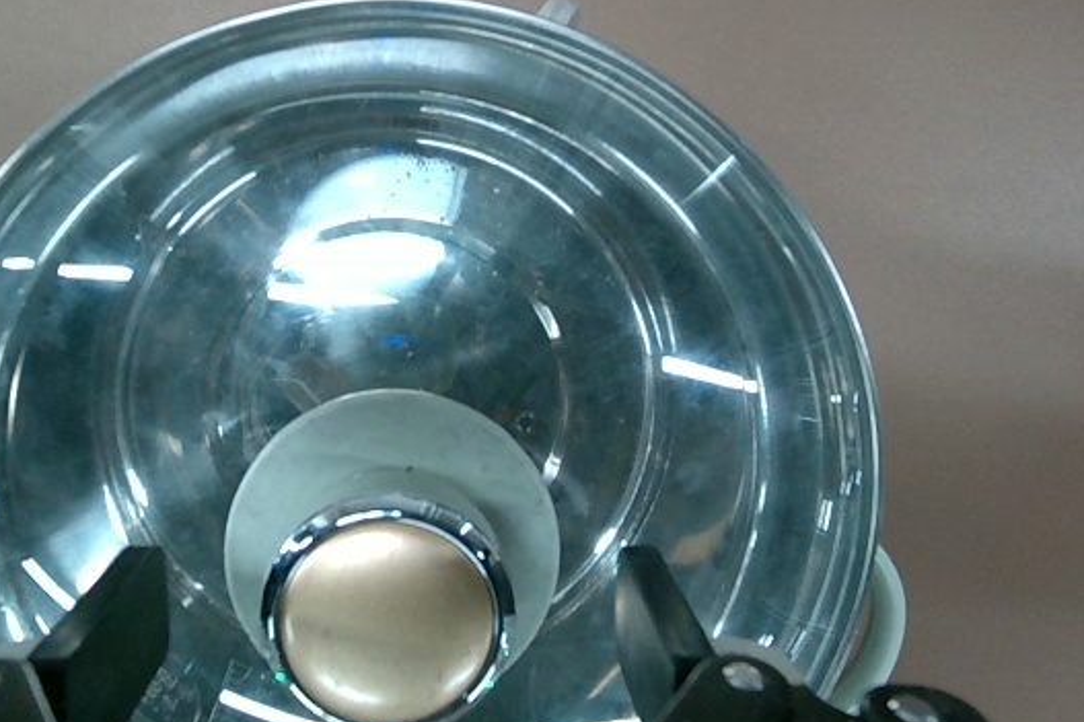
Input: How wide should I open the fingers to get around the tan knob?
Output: 3.8 centimeters
